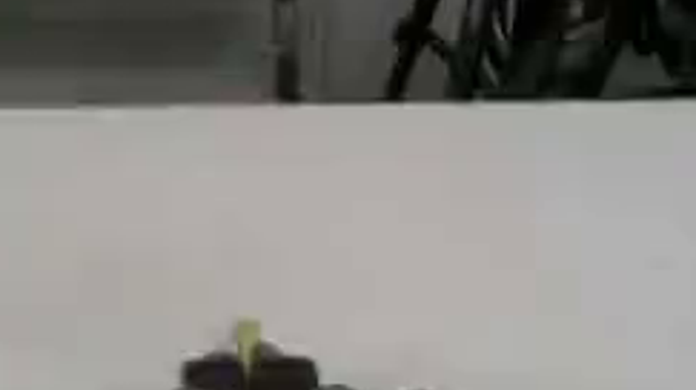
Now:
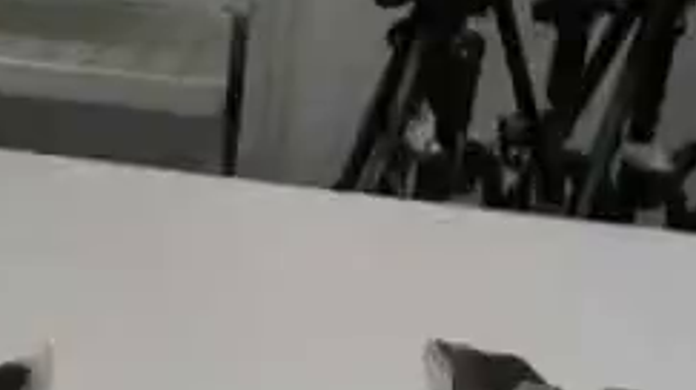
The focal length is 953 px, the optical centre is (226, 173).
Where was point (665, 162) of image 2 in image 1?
out of view
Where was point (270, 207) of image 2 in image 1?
[419, 157]
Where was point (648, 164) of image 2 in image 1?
out of view
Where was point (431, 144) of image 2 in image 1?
out of view
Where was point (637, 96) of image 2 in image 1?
out of view
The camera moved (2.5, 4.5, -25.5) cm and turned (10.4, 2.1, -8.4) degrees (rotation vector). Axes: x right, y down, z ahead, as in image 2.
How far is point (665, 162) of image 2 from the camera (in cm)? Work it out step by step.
In image 1: out of view, so can't triangulate
Estimated depth ~ 124.1 cm
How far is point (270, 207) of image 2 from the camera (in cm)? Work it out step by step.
In image 1: (419, 157)
Lens distortion: small
Without the rotation = (419, 157) rotated by (-10.4, -2.1, 8.4) degrees = (373, 357)
Shift in y = 357 - 207 = 150 px
Pixels from centre = 357 - 173 = 184 px
Depth = (focal length * move down - pixels from centre * move ahead) / shift = (953 * 4.5 - 184 * (-25.5)) / 150 = (4288.5 - (-4692)) / 150 = 8980.5 / 150 = 59.9 cm
